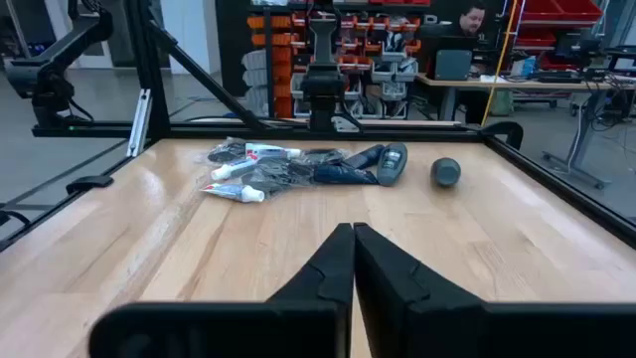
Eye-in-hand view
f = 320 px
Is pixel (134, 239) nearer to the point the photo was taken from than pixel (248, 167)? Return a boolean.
true

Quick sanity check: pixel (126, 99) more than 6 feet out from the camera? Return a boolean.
true

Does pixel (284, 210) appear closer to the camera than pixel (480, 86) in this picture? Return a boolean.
true

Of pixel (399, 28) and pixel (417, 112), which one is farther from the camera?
It's pixel (417, 112).

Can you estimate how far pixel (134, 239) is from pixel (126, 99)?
It's about 14.4 feet.

